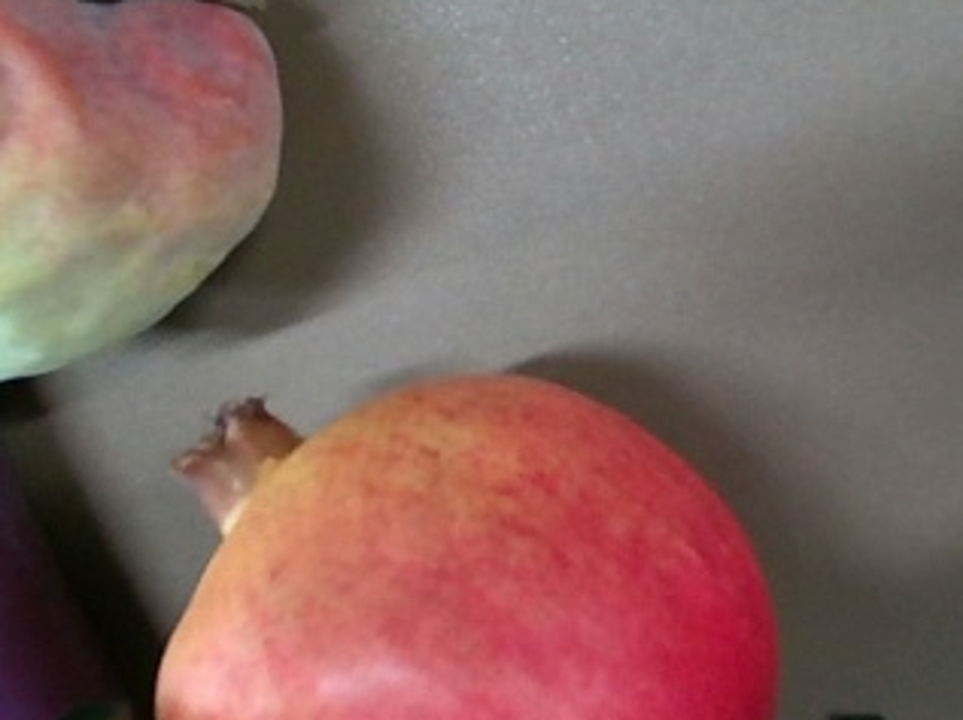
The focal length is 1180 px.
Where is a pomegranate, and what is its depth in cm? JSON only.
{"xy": [469, 691], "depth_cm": 12.0}
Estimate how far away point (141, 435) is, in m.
0.200
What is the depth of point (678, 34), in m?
0.169
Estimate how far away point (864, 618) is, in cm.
17.8
